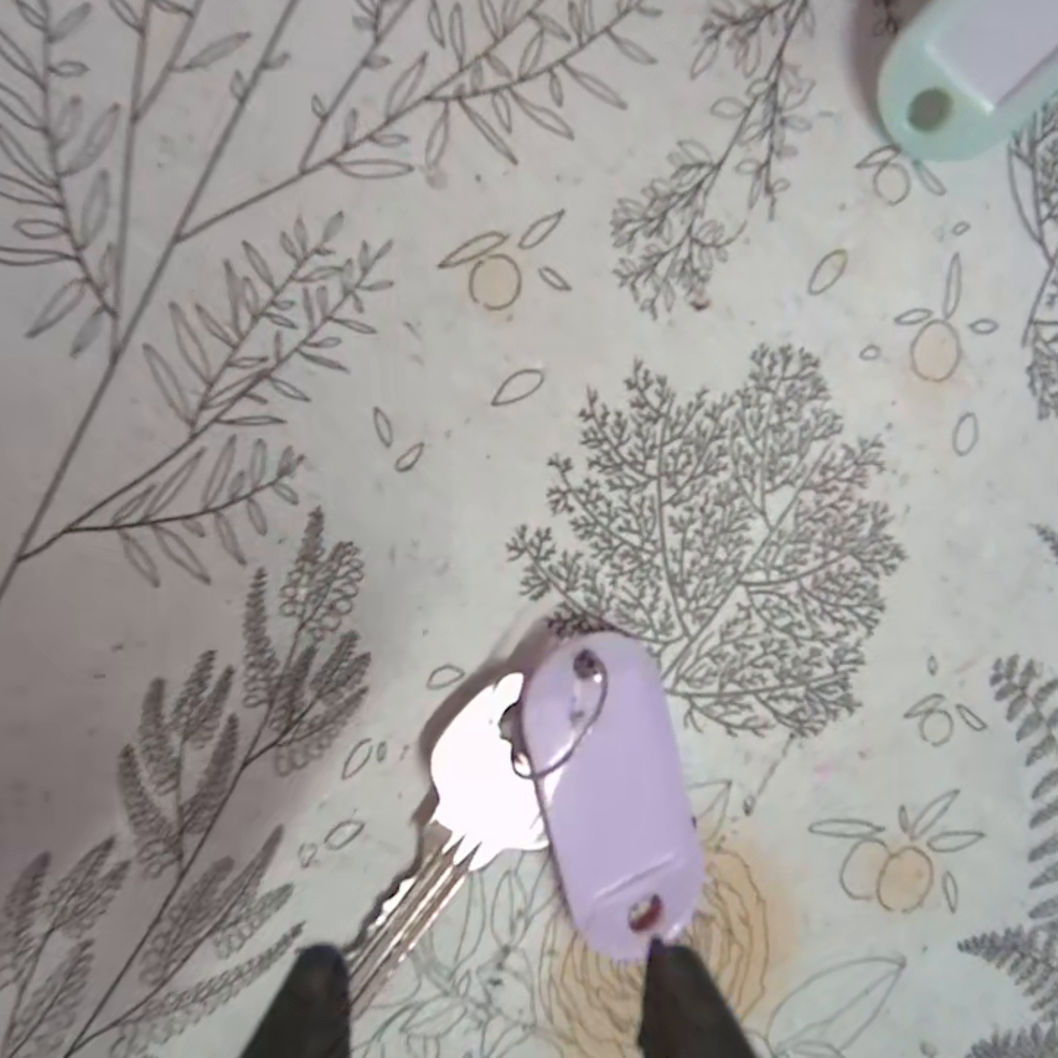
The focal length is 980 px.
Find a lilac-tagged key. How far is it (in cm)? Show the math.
Position in the image: (599, 754)
Endpoints: (545, 815), (683, 780)
Size in the image = sqrt((683 - 545)^2 + (815 - 780)^2) = 142 px
Real size: about 2.2 cm
Distance = focal length * real size / size in the image = 980 * 2.2 / 142 = 15.2 cm
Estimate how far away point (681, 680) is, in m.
0.151
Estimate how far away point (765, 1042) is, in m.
0.160
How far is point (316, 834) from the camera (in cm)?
13.9
